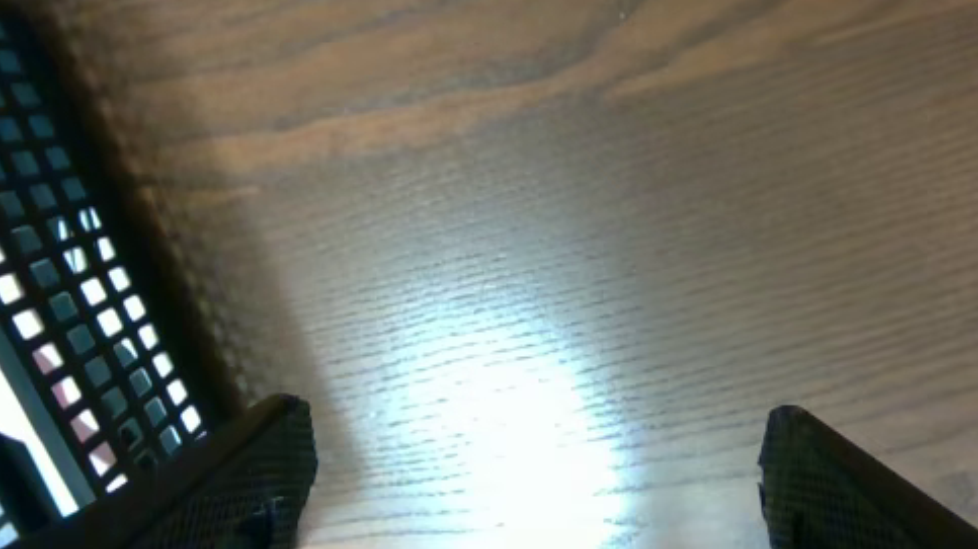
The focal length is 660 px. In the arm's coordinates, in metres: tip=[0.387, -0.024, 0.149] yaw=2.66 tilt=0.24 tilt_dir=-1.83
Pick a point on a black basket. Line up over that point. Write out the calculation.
Black basket: pixel (45, 256)
Going straight down, the gripper lands at: (558, 220)
Error right in the image ≈ -0.170 m
Error up in the image ≈ -0.005 m
Image right, in the arm's axes = (cos(yaw), sin(yaw)) = (cos(2.66), sin(2.66)) = (-0.886, 0.463)
Image up, in the arm's axes = (-sin(yaw), cos(yaw)) = (-0.463, -0.886)
Move = error right × image right + error up × image up = -0.170 × (-0.886, 0.463) + (-0.005) × (-0.463, -0.886) = (0.153, -0.074) m
Goal = tip + move = (0.387, -0.024) + (0.153, -0.074) = (0.540, -0.098) m
Length of the move = √(0.153² + (-0.074)²) = 0.170 m
Lined up to begin with (within 0.02 m)? 0.170 ≥ 0.02, so no
